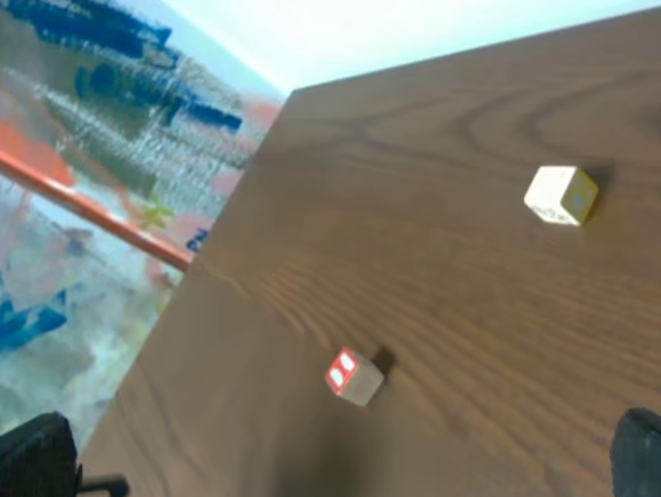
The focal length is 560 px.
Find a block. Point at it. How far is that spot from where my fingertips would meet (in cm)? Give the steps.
Where the fingertips would meet: at (334, 457), depth ≈ 9.5 cm
Block: at (564, 192), depth ≈ 36.1 cm
Forward = object depth - fingertip depth = 36.1 - 9.5 = 26.6 cm
Right of the fingertips ≈ 14.9 cm
Down from the fingertips ≈ -7.4 cm
Straight-line distance = √(forward² + right² + down²) = √(26.6² + 14.9² + (-7.4)²) = 31.4 cm
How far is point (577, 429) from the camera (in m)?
0.31
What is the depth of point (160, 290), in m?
1.20
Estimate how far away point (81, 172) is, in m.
1.09
